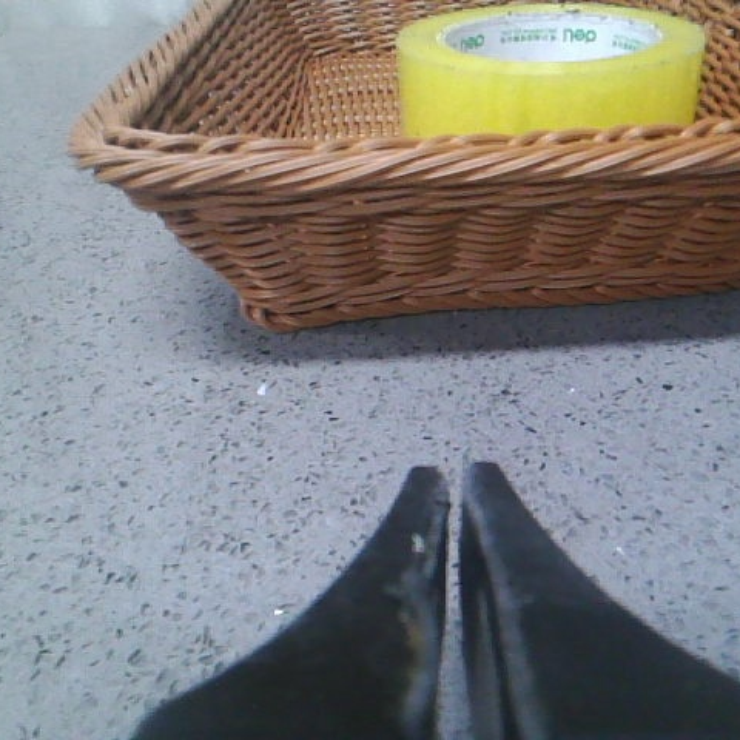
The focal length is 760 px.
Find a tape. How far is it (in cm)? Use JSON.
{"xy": [571, 65], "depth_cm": 24.0}
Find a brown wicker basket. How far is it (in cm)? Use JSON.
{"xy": [558, 235], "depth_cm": 21.3}
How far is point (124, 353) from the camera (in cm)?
23.3
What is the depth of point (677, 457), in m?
0.191
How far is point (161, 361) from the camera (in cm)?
23.0
